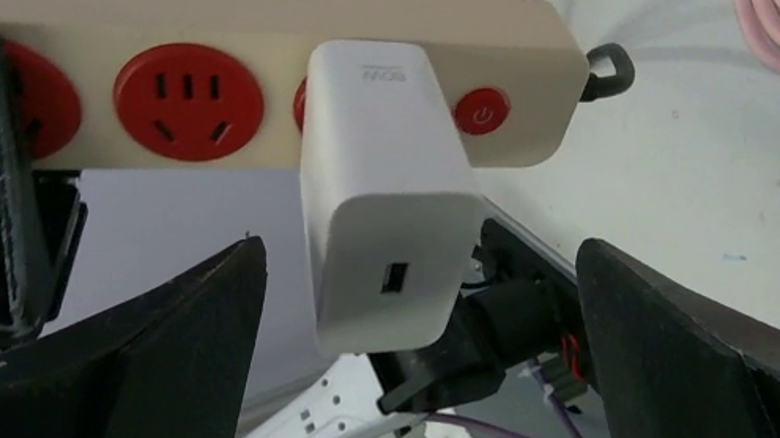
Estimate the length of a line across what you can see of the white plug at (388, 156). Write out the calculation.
Real size ~ 7.5 cm
Endpoints: (377, 41), (407, 349)
Apparent size = sqrt((407 - 377)**2 + (349 - 41)**2) = 309 px
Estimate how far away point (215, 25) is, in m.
0.15
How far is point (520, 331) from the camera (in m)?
0.45
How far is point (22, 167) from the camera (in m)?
0.15
